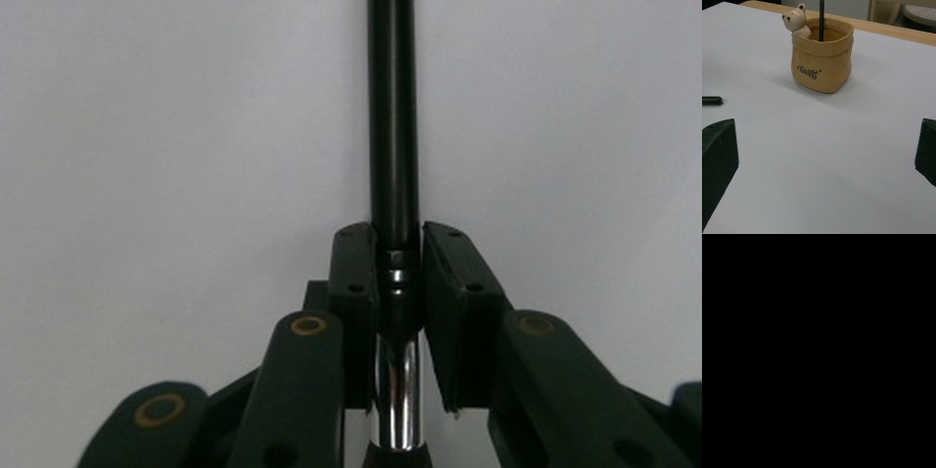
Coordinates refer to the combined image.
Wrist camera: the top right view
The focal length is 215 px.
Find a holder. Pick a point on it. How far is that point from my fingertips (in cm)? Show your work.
Where the fingertips would meet: pixel (823, 131), depth ≈ 11.2 cm
Holder: pixel (823, 58), depth ≈ 25.6 cm
Forward = object depth - fingertip depth = 25.6 - 11.2 = 14.4 cm
Right of the fingertips ≈ 1.0 cm
Down from the fingertips ≈ -7.7 cm
Total distance = √(forward² + right² + down²) = √(14.4² + 1.0² + (-7.7)²) = 16.4 cm
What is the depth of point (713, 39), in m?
0.448
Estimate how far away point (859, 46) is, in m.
0.381
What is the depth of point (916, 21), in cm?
164.4
